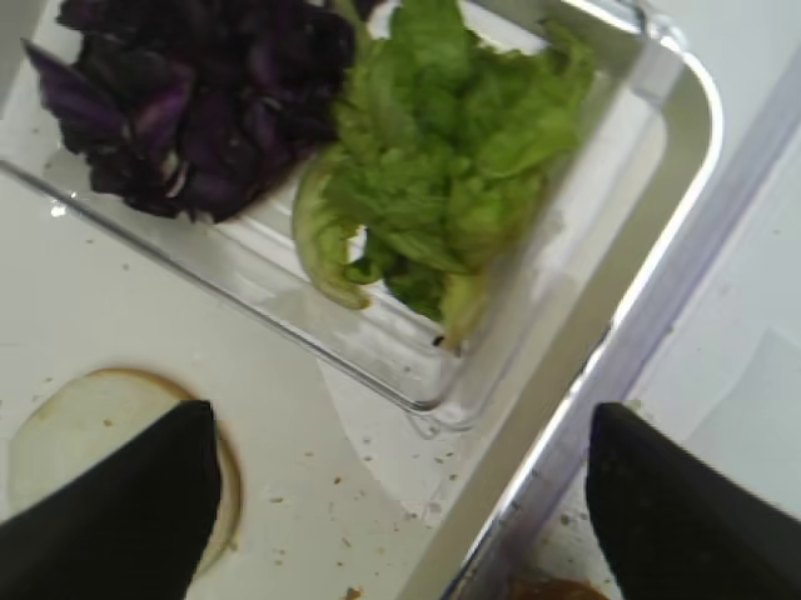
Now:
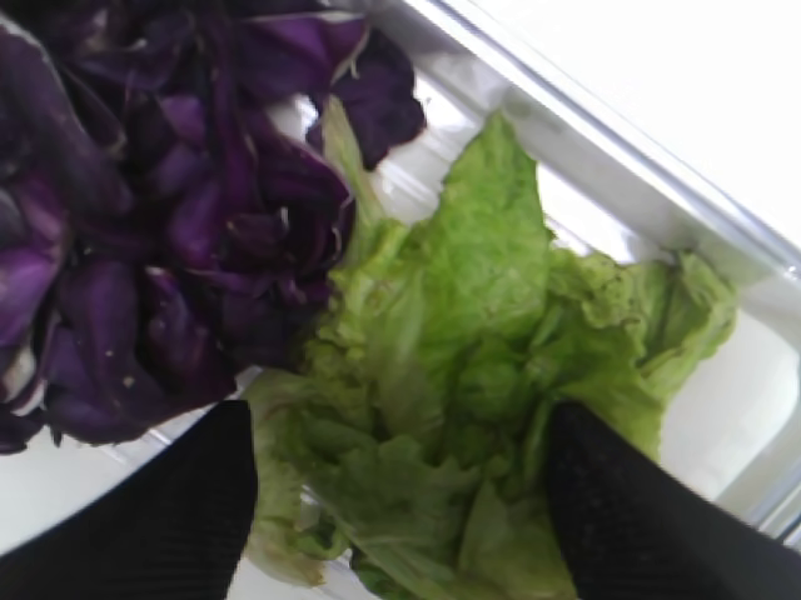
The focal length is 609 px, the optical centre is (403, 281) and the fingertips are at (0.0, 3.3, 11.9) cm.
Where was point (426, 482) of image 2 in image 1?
[411, 174]
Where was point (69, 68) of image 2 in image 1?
out of view
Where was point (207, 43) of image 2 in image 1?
out of view
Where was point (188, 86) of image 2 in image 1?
out of view
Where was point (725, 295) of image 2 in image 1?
[578, 42]
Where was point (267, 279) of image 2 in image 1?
[308, 88]
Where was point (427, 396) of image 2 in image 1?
[405, 119]
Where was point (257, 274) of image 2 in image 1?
[302, 87]
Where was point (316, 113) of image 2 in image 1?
out of view
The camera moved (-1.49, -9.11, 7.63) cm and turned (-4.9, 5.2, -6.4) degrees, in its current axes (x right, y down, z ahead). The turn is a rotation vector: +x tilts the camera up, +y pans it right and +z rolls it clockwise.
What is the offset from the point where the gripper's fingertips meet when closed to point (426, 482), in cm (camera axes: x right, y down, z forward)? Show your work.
Same point in image 1: (411, 174)
Lens distortion: small
Corrected for the turn = (411, 174) rotated by (4.9, -5.2, 6.4) degrees = (370, 118)
Parallax in y = 118 - 482 = -364 px
Pixels from centre = 118 - 281 = -163 px
Depth = (focal length · move down - pixels from centre · move ahead) / parallax = (609 · (-9.11) - (-163) · 7.63) / (-364) = (-5547.99 - (-1243.69)) / (-364) = -4304.3 / (-364) = 11.8 cm
Right of the camera = (x - centre x) · depth / focal length = (426 - 403) · 11.8 / 609 = 0.4 cm
Down from the camera = (y - centre y) · depth / focal length = (482 - 281) · 11.8 / 609 = 3.9 cm
Offset = (right, down, depth) - fingertips = (0.4, 3.9, 11.8) - (0.0, 3.3, 11.9) = (0.4, 0.6, -0.1) cm
Between the fingers? yes
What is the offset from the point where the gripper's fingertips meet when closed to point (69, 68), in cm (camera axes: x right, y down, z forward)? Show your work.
Same point in image 1: out of view, so can't triangulate
Depth by eye ≈ 11.8 cm
Right of the camera = (x - centre x) · depth / focal length = (69 - 403) · 11.8 / 609 = -6.5 cm
Down from the camera = (y - centre y) · depth / focal length = (68 - 281) · 11.8 / 609 = -4.1 cm
Offset = (right, down, depth) - fingertips = (-6.5, -4.1, 11.8) - (0.0, 3.3, 11.9) = (-6.5, -7.4, -0.1) cm
Between the fingers? no
